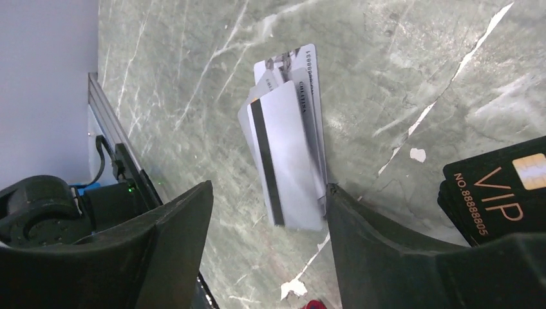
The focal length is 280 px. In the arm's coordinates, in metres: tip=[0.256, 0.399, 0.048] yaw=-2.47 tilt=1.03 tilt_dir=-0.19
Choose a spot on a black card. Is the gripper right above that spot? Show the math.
Black card: at (495, 181)
Spot straight below the gripper: (305, 178)
Offset right in the picture ≈ 0.091 m
Offset up in the picture ≈ 0.015 m
Picture right, in the arm's axes = (cos(yaw), sin(yaw)) = (cos(-2.47), sin(-2.47)) = (-0.783, -0.622)
Picture up, in the arm's axes = (-sin(yaw), cos(yaw)) = (0.622, -0.783)
Move = offset right * picture right + offset up * picture up = 0.091 * (-0.783, -0.622) + 0.015 * (0.622, -0.783) = (-0.062, -0.068) m
Goal = tip + move = (0.256, 0.399) + (-0.062, -0.068) = (0.194, 0.331) m
Distance to move = sqrt((-0.062)^2 + (-0.068)^2) = 0.092 m
Lined up (within 0.02 m)? 0.092 >= 0.02, so no
